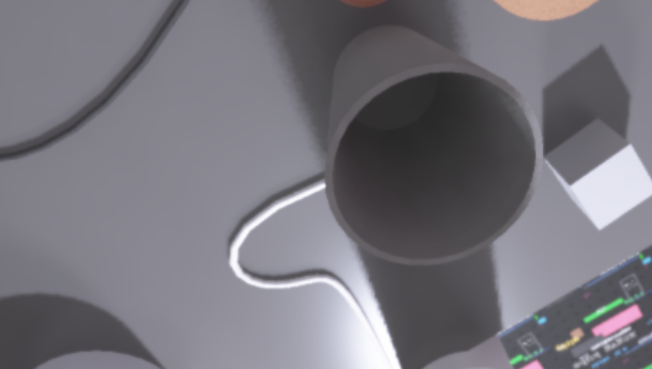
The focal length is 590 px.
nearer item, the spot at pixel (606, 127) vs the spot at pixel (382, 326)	The spot at pixel (606, 127).
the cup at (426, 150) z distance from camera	30.5 centimeters.
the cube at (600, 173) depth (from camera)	31.4 centimeters.
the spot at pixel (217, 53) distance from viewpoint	31.1 centimeters.
